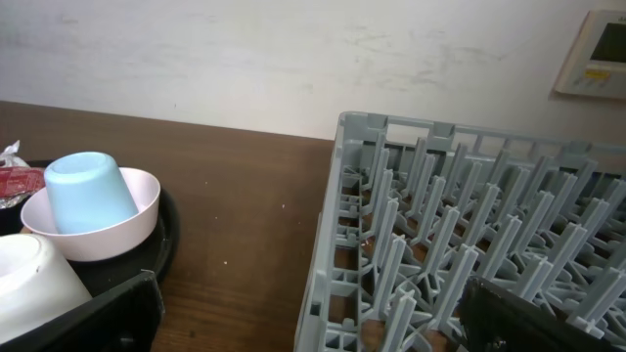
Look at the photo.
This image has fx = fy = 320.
In a list sorted by increasing x-coordinate, would an object exactly at the image centre come before or after the light blue cup?
1: after 2: before
1
Suppose the light blue cup gets nudged to the left in the picture; would it end up more centred?
1: no 2: yes
1
